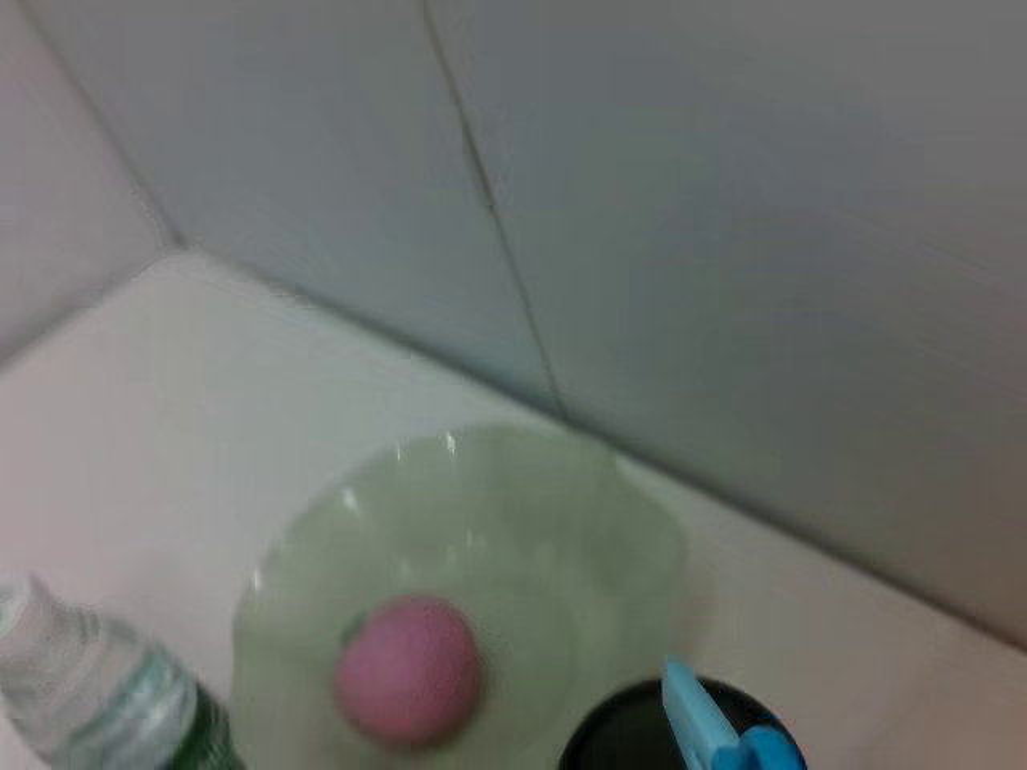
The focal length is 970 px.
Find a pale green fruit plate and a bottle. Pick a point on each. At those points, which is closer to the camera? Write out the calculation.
Pale green fruit plate: pixel (519, 525), depth: about 50.5 cm
Bottle: pixel (98, 698), depth: about 36.0 cm
Depths: 36.0 < 50.5
Answer: bottle
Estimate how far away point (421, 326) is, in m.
0.624
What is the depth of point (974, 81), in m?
0.269
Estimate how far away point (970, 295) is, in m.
0.320
